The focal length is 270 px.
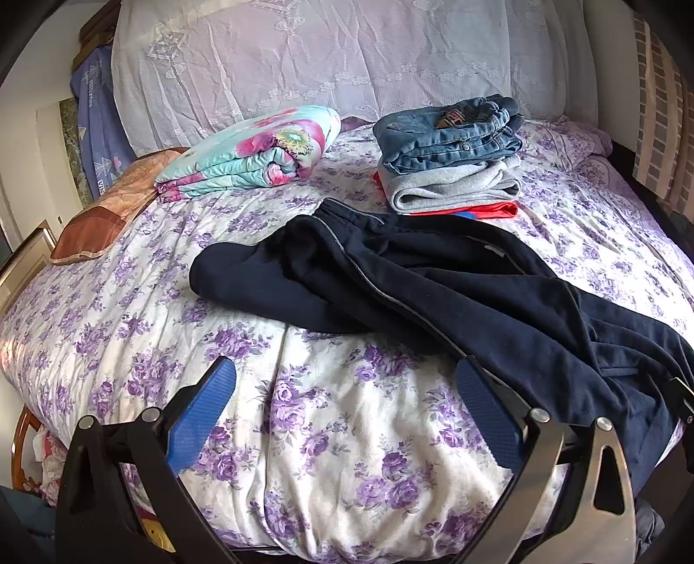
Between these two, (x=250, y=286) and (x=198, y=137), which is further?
(x=198, y=137)

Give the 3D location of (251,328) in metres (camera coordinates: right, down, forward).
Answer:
(-0.088, 0.041, 0.239)

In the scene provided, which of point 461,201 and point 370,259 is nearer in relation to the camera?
point 370,259

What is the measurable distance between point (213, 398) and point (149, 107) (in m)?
1.18

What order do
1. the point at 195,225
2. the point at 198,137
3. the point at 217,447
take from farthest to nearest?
the point at 198,137
the point at 195,225
the point at 217,447

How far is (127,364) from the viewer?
0.21m

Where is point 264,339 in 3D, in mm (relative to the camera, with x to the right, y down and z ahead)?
(-73, 50, 232)

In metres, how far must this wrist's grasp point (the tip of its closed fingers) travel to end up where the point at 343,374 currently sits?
0.09

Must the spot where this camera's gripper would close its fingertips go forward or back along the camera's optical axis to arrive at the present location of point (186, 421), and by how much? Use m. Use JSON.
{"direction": "back", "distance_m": 0.064}

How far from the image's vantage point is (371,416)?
0.18 metres

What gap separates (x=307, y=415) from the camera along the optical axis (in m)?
0.18

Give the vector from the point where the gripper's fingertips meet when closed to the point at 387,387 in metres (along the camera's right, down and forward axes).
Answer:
(0.034, 0.045, 0.066)

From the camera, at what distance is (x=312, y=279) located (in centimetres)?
25.2

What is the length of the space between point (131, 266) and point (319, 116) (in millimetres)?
606

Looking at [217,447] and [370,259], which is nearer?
[217,447]

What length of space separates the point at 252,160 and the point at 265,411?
509 millimetres

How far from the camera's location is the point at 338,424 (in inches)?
7.03

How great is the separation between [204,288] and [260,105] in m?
0.82

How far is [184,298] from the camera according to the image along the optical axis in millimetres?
284

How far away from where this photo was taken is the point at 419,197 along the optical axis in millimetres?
363

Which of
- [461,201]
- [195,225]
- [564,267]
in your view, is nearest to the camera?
[564,267]

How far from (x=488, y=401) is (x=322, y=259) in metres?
0.20

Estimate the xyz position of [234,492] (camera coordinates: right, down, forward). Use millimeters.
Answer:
(-78, 146, 134)

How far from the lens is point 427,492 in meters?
0.13

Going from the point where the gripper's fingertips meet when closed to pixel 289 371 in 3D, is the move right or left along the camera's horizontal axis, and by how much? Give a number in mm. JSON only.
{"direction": "left", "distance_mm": 47}

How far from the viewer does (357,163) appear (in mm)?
603

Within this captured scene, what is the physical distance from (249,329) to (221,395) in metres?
0.15
